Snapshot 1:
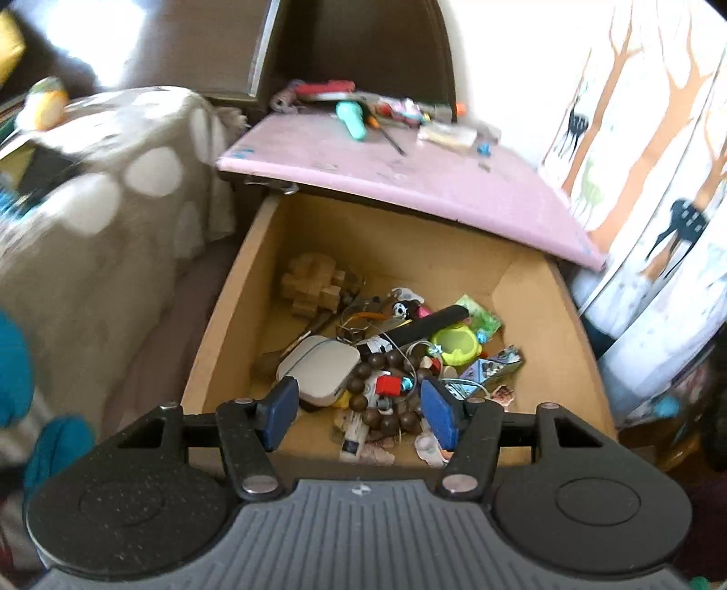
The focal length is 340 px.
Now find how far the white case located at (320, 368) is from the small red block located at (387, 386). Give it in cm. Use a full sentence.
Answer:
A straight line from the small red block located at (387, 386) to the white case located at (320, 368) would be 7.4 centimeters long.
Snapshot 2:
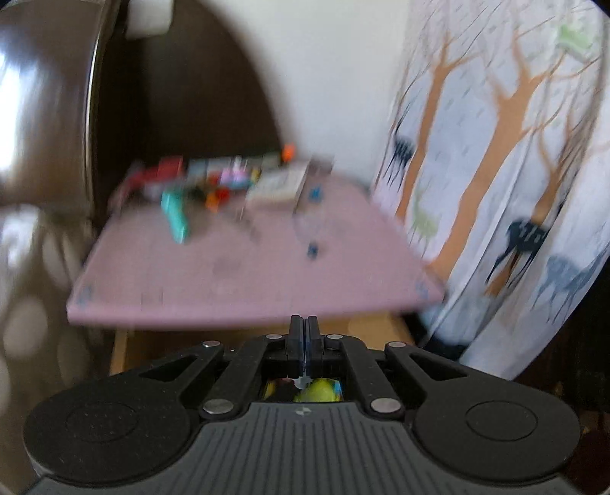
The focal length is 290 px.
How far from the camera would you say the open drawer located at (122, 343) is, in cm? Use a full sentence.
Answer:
In this image, the depth of the open drawer located at (122, 343) is roughly 27.9 centimeters.
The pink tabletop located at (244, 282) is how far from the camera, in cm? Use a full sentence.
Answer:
The pink tabletop located at (244, 282) has a depth from the camera of 31.9 centimeters.
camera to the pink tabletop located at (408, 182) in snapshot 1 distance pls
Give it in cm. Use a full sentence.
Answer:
The pink tabletop located at (408, 182) in snapshot 1 is at a depth of 34.0 centimeters.
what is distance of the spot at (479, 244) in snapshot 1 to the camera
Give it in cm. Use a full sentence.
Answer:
The z-distance from the camera to the spot at (479, 244) in snapshot 1 is 47.2 centimeters.
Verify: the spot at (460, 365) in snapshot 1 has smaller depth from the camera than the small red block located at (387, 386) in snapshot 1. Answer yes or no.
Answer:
No
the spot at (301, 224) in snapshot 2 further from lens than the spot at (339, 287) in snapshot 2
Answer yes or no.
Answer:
Yes
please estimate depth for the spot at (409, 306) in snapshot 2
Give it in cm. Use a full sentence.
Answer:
Seen from the camera, the spot at (409, 306) in snapshot 2 lies at a depth of 33.8 centimeters.
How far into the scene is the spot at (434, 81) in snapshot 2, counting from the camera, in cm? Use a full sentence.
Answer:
From the lens, the spot at (434, 81) in snapshot 2 is about 32.0 centimeters away.
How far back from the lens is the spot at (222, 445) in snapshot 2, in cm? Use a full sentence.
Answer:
The spot at (222, 445) in snapshot 2 is at a depth of 4.6 centimeters.
